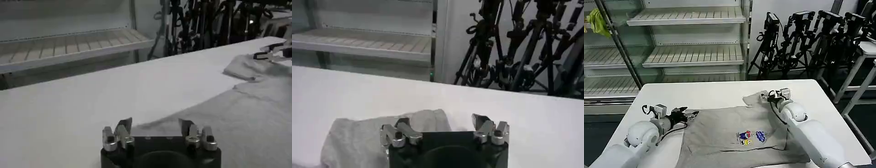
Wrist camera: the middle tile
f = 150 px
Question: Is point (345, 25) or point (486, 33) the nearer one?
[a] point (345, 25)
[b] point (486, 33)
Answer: b

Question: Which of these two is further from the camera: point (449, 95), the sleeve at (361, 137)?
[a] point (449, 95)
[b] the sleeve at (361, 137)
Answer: a

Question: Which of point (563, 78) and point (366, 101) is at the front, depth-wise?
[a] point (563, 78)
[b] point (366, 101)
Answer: b

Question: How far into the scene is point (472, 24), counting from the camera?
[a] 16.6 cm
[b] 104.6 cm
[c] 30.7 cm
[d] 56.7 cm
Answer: b

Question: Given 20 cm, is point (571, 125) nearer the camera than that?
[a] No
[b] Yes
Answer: a

